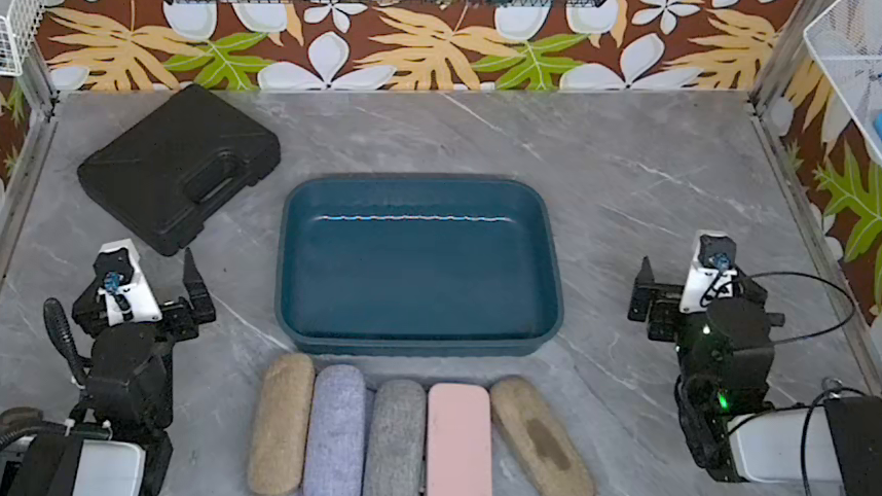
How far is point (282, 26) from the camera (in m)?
1.17
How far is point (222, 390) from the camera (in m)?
0.91
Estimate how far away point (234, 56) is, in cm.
121.5
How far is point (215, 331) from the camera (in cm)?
97.1
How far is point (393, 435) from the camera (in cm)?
81.9
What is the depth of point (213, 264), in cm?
105.0
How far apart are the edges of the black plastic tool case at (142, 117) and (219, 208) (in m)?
0.19
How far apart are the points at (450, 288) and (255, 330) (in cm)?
26.0
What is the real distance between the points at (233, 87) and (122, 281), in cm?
58.4
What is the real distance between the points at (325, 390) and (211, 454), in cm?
15.9
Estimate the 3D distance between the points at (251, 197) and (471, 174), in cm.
32.9
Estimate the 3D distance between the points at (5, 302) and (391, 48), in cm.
67.3
